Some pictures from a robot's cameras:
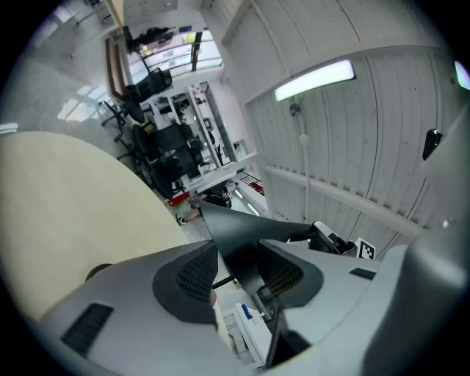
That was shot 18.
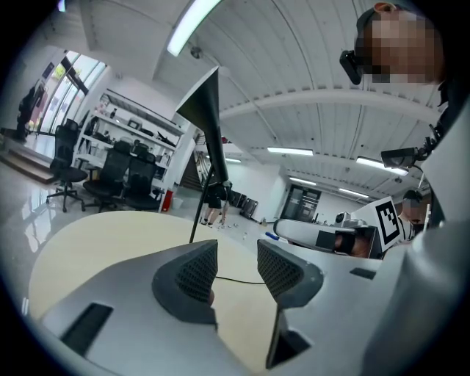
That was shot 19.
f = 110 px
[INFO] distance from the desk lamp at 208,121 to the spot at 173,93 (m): 3.08
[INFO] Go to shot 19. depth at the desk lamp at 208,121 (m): 0.24
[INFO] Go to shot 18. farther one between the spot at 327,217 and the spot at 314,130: spot at 327,217
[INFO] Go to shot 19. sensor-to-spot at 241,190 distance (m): 5.47
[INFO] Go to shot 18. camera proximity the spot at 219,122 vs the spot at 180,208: spot at 219,122
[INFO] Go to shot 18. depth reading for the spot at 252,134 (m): 2.82
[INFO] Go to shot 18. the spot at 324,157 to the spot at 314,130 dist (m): 0.48
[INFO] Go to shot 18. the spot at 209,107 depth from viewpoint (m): 2.30
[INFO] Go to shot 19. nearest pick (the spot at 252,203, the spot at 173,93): spot at 173,93
